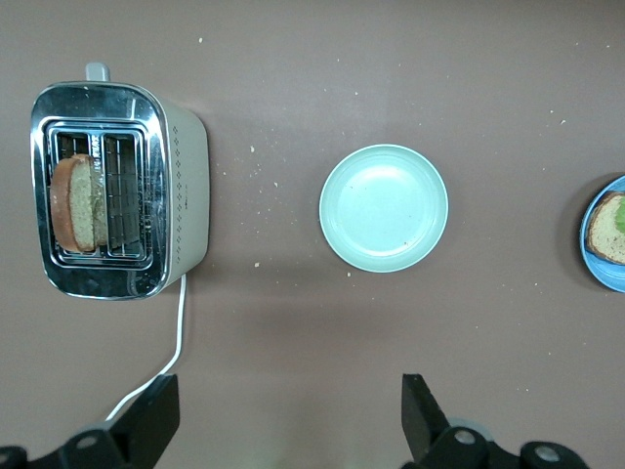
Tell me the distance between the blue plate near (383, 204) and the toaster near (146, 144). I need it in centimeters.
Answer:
35 cm
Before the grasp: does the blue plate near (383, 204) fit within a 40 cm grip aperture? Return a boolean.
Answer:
true
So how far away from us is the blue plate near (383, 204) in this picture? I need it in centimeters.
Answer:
60 cm
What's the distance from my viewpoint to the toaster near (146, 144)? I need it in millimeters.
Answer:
415 mm
